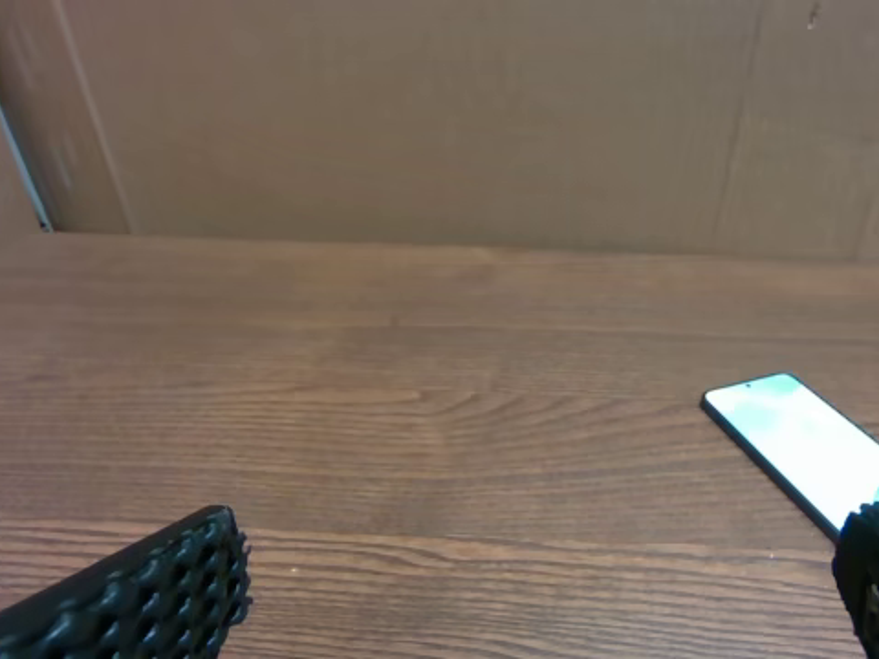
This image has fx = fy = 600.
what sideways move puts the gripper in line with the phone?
right by 6.7 inches
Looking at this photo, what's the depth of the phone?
13.2 inches
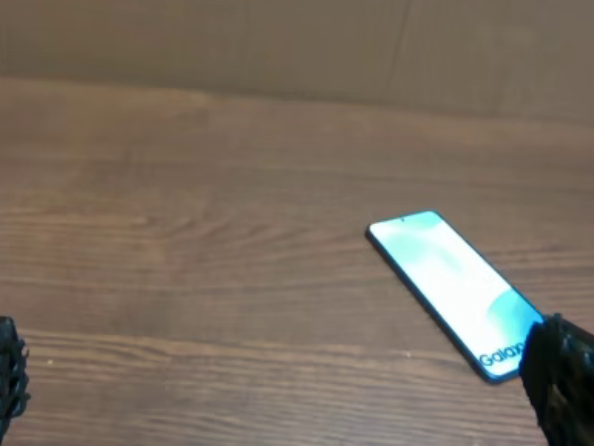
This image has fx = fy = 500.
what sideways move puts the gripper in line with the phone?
right by 6.2 inches
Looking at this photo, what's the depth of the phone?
14.3 inches
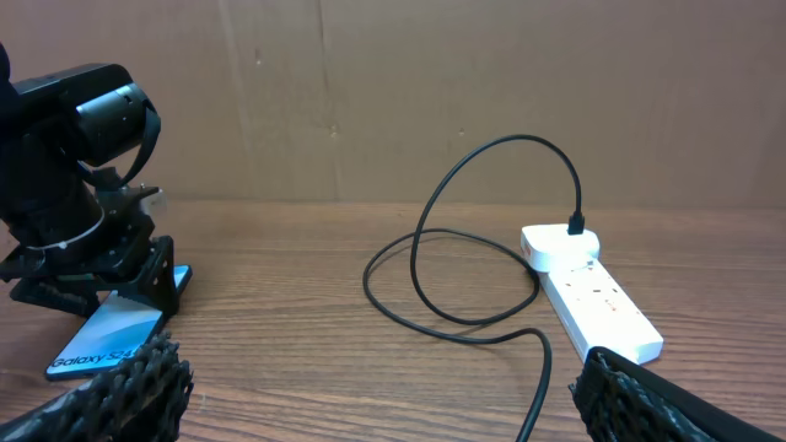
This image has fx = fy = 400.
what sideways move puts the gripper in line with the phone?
left by 10.1 inches
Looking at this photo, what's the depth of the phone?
15.1 inches
